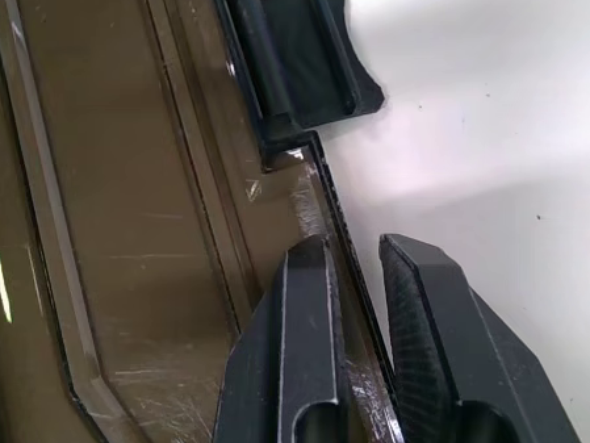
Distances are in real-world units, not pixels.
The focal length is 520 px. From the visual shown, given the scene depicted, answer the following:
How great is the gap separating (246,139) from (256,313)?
0.045 m

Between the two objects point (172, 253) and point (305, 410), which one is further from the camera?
point (172, 253)

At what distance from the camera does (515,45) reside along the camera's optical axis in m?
0.123

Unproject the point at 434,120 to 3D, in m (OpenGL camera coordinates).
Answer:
(0.032, 0.023, -0.118)

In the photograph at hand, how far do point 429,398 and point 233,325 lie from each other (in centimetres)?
4.4

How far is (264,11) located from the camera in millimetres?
111

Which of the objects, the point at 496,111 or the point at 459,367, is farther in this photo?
the point at 496,111

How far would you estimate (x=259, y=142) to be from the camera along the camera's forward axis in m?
0.105

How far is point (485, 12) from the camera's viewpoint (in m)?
0.124

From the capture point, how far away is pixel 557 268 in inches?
4.37

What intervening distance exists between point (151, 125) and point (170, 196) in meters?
0.016

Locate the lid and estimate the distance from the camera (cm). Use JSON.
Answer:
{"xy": [104, 213], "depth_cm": 10.5}

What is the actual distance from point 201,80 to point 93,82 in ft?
0.076

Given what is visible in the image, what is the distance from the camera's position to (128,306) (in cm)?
10.0

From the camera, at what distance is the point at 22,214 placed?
0.103 m

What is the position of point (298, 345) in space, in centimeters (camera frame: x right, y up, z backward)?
(0.1, -1.6, -6.8)

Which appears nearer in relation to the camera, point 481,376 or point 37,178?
point 481,376

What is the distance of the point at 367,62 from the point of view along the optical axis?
0.392 feet
